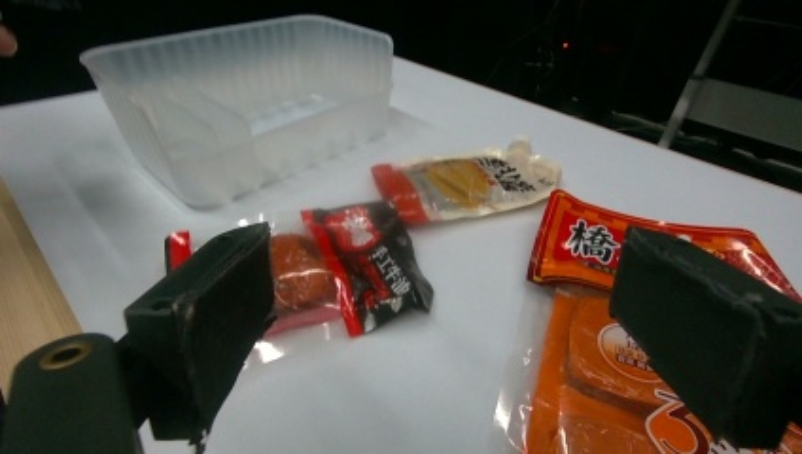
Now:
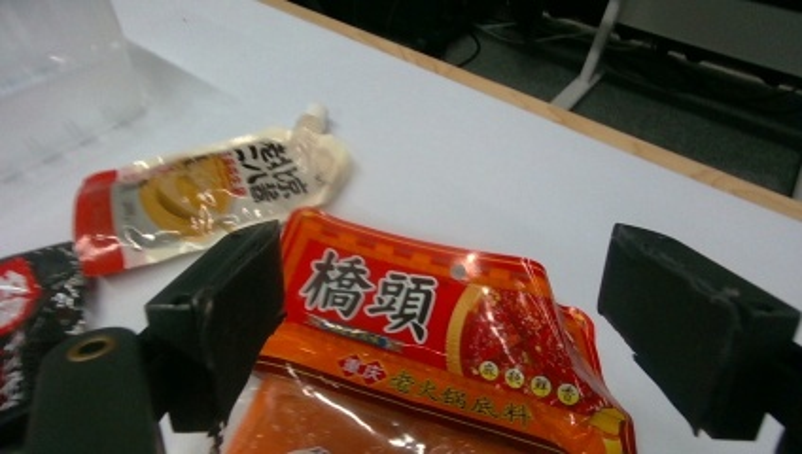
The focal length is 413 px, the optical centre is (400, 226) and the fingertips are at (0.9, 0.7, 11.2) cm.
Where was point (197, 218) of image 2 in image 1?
[471, 195]
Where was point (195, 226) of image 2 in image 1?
[470, 199]
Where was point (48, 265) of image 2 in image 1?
[378, 212]
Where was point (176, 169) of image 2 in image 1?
[441, 165]
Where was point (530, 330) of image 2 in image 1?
[758, 276]
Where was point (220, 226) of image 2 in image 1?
[485, 202]
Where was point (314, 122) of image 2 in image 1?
[525, 146]
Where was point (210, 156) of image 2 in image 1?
[459, 160]
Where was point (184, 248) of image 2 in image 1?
[463, 213]
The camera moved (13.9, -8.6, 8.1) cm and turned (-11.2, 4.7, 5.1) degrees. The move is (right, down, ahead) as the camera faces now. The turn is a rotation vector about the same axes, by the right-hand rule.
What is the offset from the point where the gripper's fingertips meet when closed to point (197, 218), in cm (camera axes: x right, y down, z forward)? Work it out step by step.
In image 1: (471, 195)
Lens distortion: small
With the camera's turn undone = (471, 195) rotated by (11.2, -4.7, -5.1) degrees = (432, 107)
Shift in x = 432 - 197 = 235 px
Pixels from centre = 432 - 400 = 32 px
Depth = (focal length * move right - pixels from centre * move ahead) / shift = (413 * 13.9 - 32 * 8.1) / 235 = (5740.7 - 259.2) / 235 = 5481.5 / 235 = 23.3 cm
Right of the camera = (x - centre x) * depth / focal length = (197 - 400) * 23.3 / 413 = -11.5 cm
Down from the camera = (y - centre y) * depth / focal length = (218 - 226) * 23.3 / 413 = -0.5 cm
Offset = (right, down, depth) - fingertips = (-11.5, -0.5, 23.3) - (0.9, 0.7, 11.2) = (-12.4, -1.2, 12.1) cm
Would closing now pinch that exact spot? no
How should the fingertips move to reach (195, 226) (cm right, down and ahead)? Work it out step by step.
In image 1: (470, 199)
Lens distortion: small
With the camera's turn undone = (470, 199) rotated by (11.2, -4.7, -5.1) degrees = (431, 112)
Shift in x = 431 - 195 = 236 px
Pixels from centre = 431 - 400 = 31 px
Depth = (focal length * move right - pixels from centre * move ahead) / shift = (413 * 13.9 - 31 * 8.1) / 236 = (5740.7 - 251.1) / 236 = 5489.6 / 236 = 23.3 cm
Right of the camera = (x - centre x) * depth / focal length = (195 - 400) * 23.3 / 413 = -11.6 cm
Down from the camera = (y - centre y) * depth / focal length = (226 - 226) * 23.3 / 413 = 0.0 cm
Offset = (right, down, depth) - fingertips = (-11.6, 0.0, 23.3) - (0.9, 0.7, 11.2) = (-12.5, -0.7, 12.1) cm
Would closing now pinch that exact spot? no
